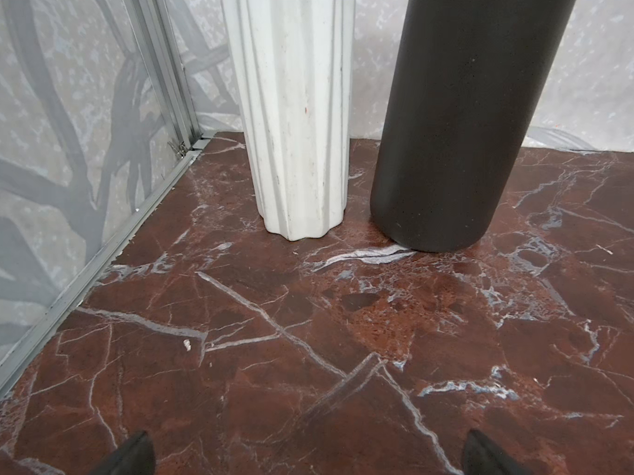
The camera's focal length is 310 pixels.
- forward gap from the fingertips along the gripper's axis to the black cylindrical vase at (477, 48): 13 cm
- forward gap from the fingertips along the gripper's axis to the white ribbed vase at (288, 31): 14 cm
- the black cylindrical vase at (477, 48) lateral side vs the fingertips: Right
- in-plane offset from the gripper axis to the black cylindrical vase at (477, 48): Right 9 cm / up 11 cm
